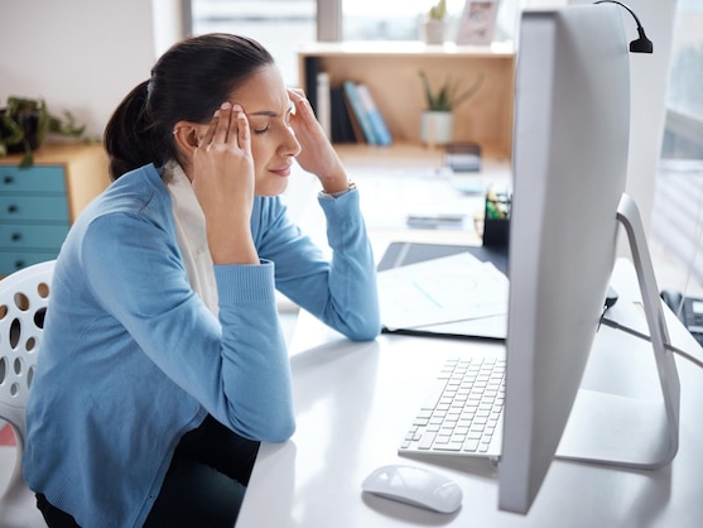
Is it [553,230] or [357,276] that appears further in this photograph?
[357,276]

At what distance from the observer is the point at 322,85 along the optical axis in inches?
118

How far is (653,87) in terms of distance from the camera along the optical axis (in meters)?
2.03

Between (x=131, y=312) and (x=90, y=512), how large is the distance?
1.01ft

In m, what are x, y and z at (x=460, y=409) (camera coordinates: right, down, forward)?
(0.14, 0.19, 1.09)

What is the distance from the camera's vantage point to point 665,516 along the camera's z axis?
0.88 m

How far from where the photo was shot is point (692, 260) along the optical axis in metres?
2.02

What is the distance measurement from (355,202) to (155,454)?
55 centimetres

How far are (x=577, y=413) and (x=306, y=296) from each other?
1.76 ft

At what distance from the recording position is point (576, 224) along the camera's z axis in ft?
2.21

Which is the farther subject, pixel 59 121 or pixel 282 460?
pixel 59 121

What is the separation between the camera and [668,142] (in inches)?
95.5

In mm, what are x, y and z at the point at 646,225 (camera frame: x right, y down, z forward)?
(762, -99, 2123)

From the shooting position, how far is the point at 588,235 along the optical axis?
735 mm

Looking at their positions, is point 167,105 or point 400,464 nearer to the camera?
point 400,464

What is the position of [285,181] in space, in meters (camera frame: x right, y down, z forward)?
(-0.10, -0.13, 1.31)

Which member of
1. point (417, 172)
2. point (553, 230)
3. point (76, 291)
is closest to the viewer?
point (553, 230)

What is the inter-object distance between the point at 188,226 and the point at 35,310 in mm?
406

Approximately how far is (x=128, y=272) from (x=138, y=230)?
2.6 inches

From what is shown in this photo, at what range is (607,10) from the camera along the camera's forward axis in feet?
2.61

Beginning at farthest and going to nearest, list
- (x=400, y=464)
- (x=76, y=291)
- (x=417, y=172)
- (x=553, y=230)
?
1. (x=417, y=172)
2. (x=76, y=291)
3. (x=400, y=464)
4. (x=553, y=230)

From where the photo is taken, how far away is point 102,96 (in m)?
3.06

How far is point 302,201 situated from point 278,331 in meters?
1.41
